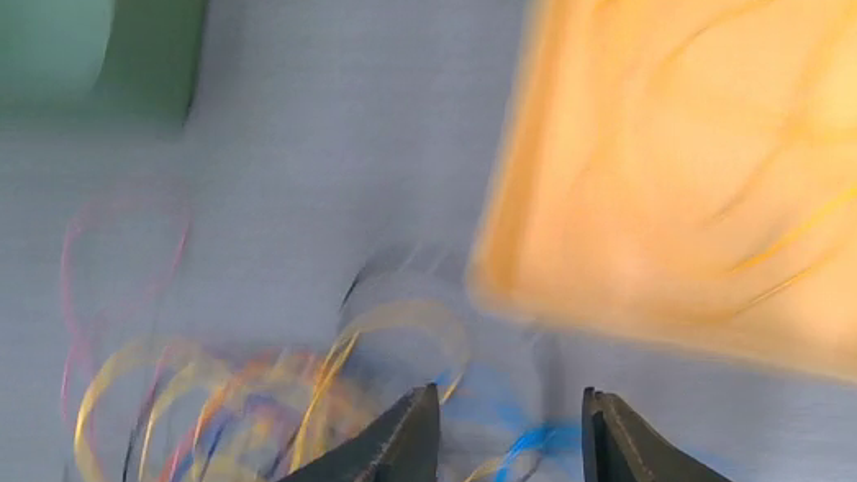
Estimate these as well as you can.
Input: Pushing it away from the image centre, which direction does the yellow tray at column 761, row 161 go: left or right?
Output: right
Input: With pixel columns counted from the left edge, is the centre column minus the green tray at column 81, row 36's column negative or positive?
Output: positive
Input: Suppose a sheet of paper hides the photo's left half. Would most of the yellow tray at column 761, row 161 be hidden?
Output: no
